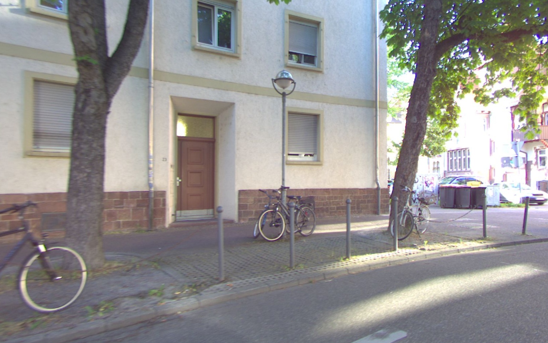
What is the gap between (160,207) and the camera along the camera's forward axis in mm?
9313

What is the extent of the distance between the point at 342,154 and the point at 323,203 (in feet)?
5.94

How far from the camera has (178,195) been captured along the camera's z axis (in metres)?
10.4

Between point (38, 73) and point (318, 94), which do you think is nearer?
point (38, 73)

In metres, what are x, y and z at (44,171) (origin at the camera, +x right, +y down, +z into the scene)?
(-5.05, -0.01, 7.95)

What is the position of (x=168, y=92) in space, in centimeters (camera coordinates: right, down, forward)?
(-281, -202, 956)

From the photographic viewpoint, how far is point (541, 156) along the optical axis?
35248mm

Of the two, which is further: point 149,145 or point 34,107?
point 149,145

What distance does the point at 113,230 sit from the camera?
8.68m

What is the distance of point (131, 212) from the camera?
8.92m

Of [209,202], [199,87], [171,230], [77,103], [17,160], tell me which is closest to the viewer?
[77,103]

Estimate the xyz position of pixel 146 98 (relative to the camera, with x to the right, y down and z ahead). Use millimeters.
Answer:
(-3276, -1803, 9257)

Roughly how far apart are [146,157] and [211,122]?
2847 mm

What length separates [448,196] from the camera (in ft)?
54.5

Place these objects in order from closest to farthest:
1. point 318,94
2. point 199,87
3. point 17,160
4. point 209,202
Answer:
point 17,160, point 199,87, point 209,202, point 318,94

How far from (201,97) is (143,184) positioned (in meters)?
2.78

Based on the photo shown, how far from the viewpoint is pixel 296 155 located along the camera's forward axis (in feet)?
38.6

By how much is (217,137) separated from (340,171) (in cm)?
433

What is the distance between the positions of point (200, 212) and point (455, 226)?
7.31 meters

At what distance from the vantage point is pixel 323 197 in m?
11.9

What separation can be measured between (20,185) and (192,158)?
4224mm

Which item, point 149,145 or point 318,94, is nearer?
point 149,145

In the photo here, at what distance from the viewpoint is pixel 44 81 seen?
808 cm
